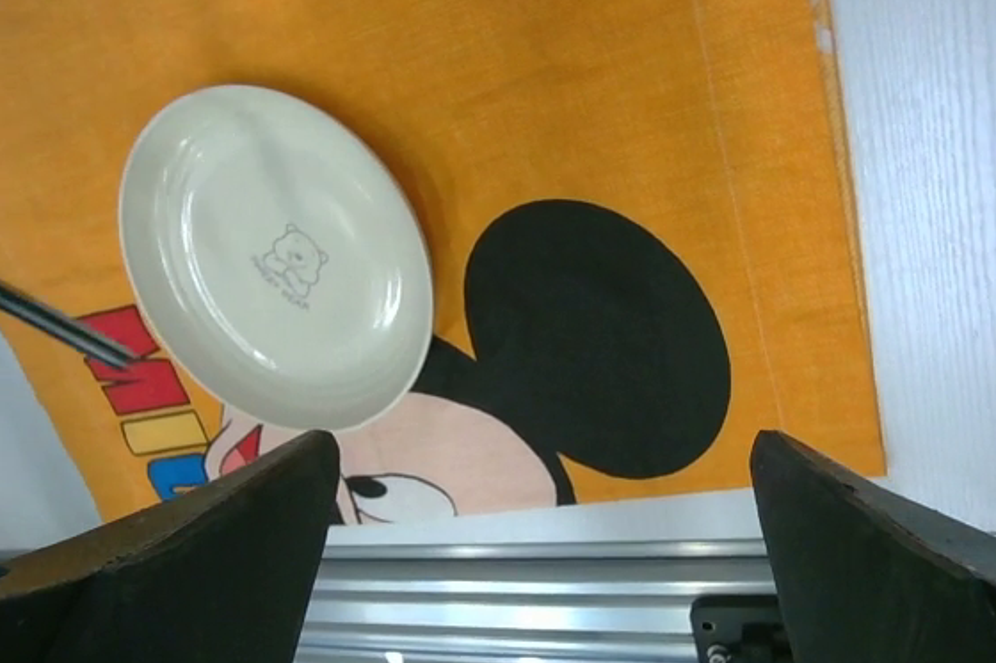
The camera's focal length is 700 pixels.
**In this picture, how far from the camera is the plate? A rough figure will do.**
Roughly 400 millimeters.

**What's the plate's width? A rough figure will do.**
About 198 millimeters across.

